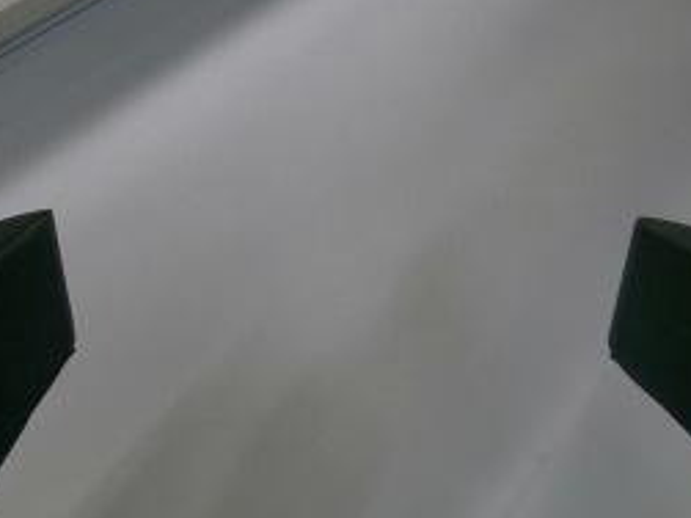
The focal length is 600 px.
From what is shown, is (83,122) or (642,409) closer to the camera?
(642,409)

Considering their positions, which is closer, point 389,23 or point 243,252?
point 243,252

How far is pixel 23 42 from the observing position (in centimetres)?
18.3

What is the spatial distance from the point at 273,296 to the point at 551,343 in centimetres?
6.9

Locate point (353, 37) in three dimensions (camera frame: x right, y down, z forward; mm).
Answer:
(2, -75, 202)

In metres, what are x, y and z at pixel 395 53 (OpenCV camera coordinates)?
(0.016, -0.068, 0.200)

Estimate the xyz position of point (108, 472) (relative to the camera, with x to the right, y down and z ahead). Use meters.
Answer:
(-0.051, 0.046, 0.124)

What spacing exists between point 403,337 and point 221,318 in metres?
0.045

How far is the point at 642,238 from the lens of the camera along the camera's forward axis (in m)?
0.089

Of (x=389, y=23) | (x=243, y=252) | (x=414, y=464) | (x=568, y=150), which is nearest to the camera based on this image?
(x=414, y=464)

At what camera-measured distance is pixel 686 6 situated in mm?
227

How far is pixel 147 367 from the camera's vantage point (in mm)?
137

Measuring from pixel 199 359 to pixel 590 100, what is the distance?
14.7 centimetres

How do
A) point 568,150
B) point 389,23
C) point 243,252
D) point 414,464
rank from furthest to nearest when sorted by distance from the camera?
1. point 389,23
2. point 568,150
3. point 243,252
4. point 414,464

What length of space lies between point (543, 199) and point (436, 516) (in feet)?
0.304

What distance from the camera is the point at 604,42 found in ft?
0.696

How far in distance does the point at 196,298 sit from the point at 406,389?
55mm

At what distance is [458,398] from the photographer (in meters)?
0.141

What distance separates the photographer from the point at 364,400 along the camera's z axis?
0.138m

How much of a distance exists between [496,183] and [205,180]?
8.3 cm

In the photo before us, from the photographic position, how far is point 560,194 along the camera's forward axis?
176 mm

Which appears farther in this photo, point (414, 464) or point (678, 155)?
point (678, 155)

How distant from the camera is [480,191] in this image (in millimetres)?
173
